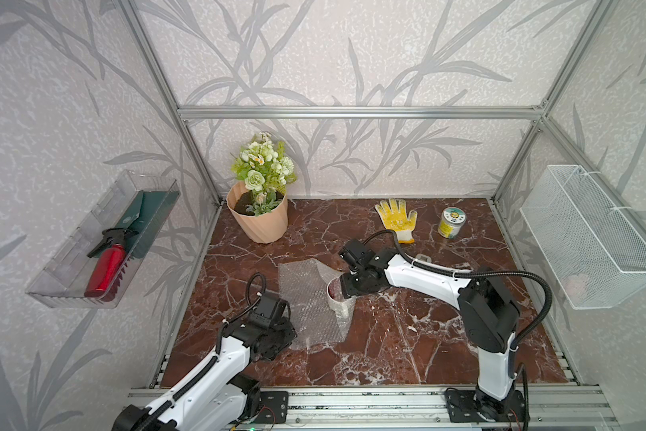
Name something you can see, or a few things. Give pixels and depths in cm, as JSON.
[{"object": "beige ribbed flower pot", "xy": [268, 228], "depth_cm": 98.3}, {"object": "red spray bottle", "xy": [102, 283], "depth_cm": 57.3}, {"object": "aluminium cage frame", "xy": [186, 114], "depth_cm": 94.9}, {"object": "green white artificial flowers", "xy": [262, 163], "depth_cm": 91.7}, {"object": "dark green trowel", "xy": [143, 215], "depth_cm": 74.6}]
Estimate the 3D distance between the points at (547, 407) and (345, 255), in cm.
65.8
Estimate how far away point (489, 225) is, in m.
1.150
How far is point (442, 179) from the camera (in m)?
1.210
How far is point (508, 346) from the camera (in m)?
0.548
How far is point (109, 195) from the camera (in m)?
0.706
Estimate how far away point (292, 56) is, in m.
0.848
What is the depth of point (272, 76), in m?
0.894
